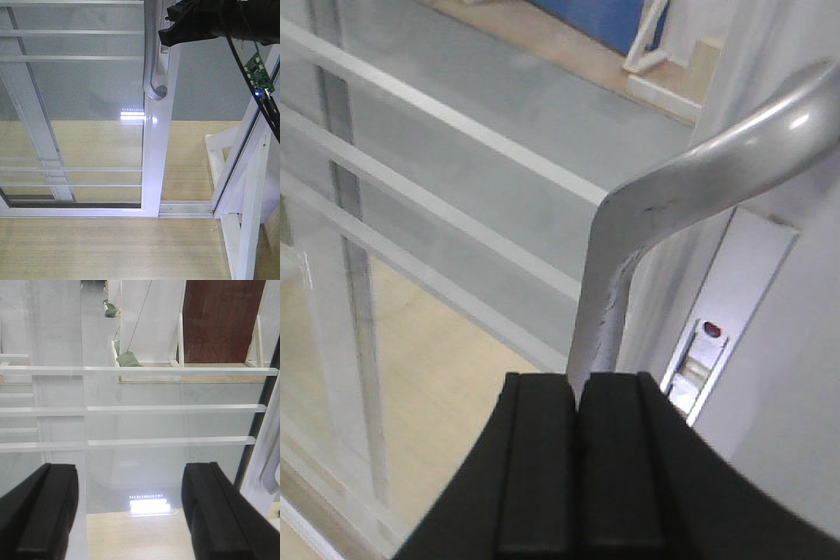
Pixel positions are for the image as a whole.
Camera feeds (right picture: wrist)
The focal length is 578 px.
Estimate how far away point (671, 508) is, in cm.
7.8
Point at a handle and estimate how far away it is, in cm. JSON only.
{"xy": [706, 151], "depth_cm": 19.9}
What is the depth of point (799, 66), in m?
0.21
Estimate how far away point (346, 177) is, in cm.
42.9
